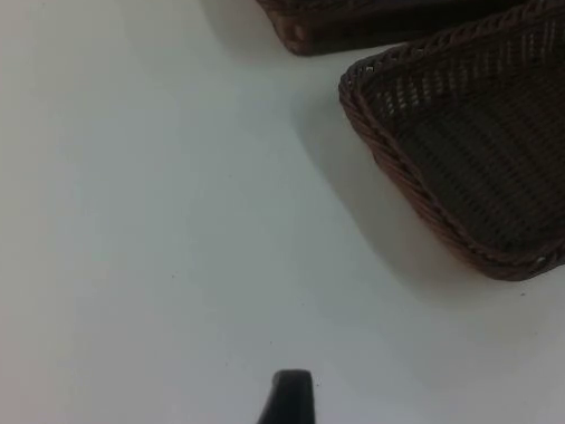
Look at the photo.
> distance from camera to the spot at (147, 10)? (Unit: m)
0.595
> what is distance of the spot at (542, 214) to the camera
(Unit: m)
0.493
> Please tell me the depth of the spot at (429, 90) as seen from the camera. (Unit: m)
0.527
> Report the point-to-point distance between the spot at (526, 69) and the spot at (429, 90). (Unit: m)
0.100
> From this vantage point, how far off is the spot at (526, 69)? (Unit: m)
0.570
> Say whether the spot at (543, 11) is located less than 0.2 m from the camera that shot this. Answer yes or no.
No.
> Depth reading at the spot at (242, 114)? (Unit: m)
0.539
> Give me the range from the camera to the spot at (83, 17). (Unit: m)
0.583
